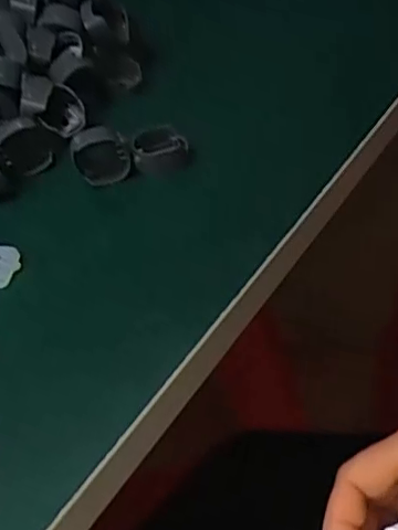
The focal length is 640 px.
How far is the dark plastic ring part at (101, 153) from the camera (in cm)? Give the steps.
Edges: (71, 156), (132, 156)
Physical size ≈ 3.1 cm
Size in the image = 132 - 71 = 61 px
Depth = focal length * physical size / size in the image = 640 * 3.1 / 61 = 32.5 cm
